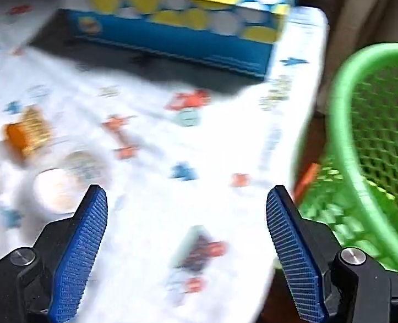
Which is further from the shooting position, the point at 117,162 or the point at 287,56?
the point at 287,56

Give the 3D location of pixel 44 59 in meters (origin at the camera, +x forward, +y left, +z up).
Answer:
(0.331, 0.169, 0.108)

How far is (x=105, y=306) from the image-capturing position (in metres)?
0.211

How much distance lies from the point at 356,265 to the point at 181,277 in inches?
6.58

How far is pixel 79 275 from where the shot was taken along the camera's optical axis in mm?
93

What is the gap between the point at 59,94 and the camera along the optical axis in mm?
306

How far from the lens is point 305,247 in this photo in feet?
0.282

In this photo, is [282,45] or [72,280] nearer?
[72,280]

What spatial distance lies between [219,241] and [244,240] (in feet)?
0.061

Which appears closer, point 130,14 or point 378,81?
point 130,14

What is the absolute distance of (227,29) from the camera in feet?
0.883

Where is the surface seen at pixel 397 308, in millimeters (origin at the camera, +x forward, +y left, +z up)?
(67, -48, -38)

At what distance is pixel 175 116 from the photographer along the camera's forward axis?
0.967 ft

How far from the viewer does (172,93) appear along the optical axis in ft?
1.014

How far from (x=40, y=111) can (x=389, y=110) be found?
384mm

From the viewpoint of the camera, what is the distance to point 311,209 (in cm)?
31.7

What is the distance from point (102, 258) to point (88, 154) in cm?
9.2
